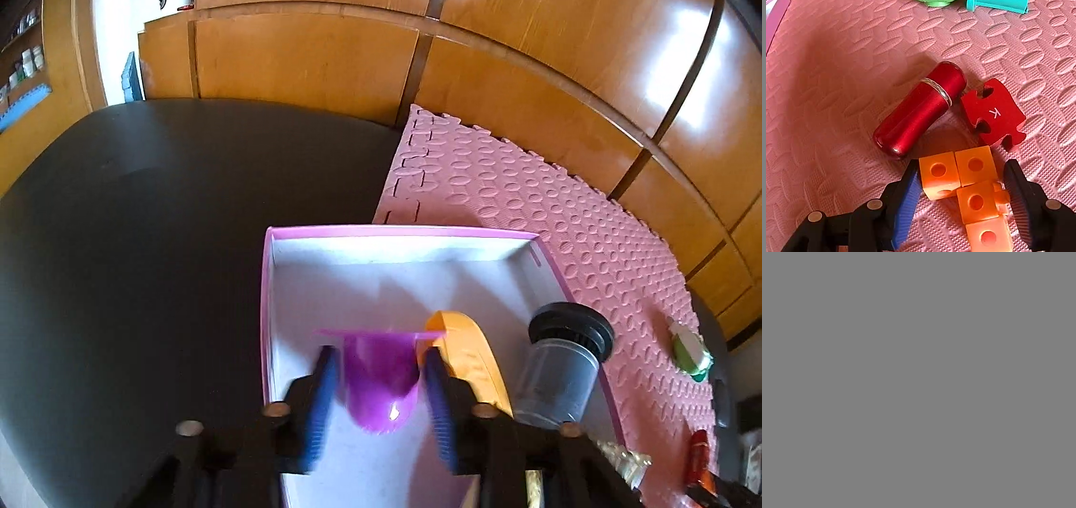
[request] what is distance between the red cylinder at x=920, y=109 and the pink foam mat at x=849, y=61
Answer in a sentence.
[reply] The red cylinder at x=920, y=109 and the pink foam mat at x=849, y=61 sit about 103 millimeters from each other.
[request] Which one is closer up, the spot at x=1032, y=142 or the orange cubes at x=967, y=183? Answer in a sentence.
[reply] Measured from the camera, the closer of the spot at x=1032, y=142 and the orange cubes at x=967, y=183 is the orange cubes at x=967, y=183.
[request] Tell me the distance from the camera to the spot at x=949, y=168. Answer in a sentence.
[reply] Measured from the camera, the spot at x=949, y=168 is 106 millimeters away.
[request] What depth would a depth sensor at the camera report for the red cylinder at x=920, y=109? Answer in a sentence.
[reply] Seen from the camera, the red cylinder at x=920, y=109 lies at a depth of 121 millimeters.
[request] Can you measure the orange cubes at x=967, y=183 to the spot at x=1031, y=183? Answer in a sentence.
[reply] The Euclidean distance from the orange cubes at x=967, y=183 to the spot at x=1031, y=183 measures 32 millimeters.
